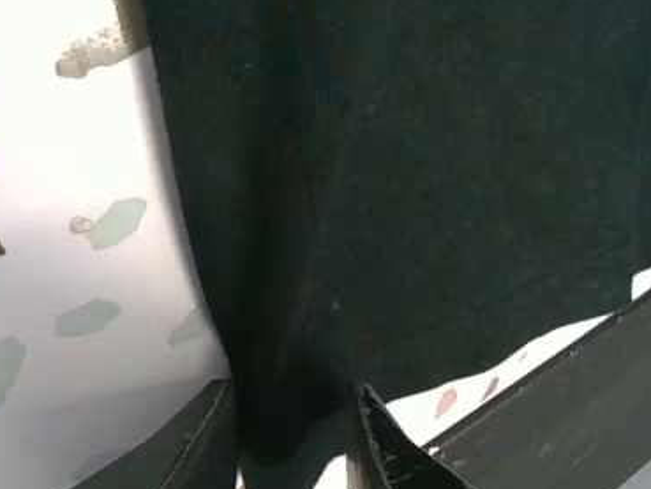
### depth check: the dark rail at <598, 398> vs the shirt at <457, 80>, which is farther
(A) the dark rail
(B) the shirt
A

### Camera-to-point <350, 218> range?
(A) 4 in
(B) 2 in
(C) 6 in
C

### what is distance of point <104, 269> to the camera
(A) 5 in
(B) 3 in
A

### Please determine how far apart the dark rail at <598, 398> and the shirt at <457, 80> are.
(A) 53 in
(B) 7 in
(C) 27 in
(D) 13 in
B

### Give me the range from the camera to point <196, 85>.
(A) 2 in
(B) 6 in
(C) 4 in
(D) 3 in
C

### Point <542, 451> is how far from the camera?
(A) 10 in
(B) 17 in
A

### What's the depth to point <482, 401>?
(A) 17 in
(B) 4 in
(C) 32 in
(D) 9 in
D

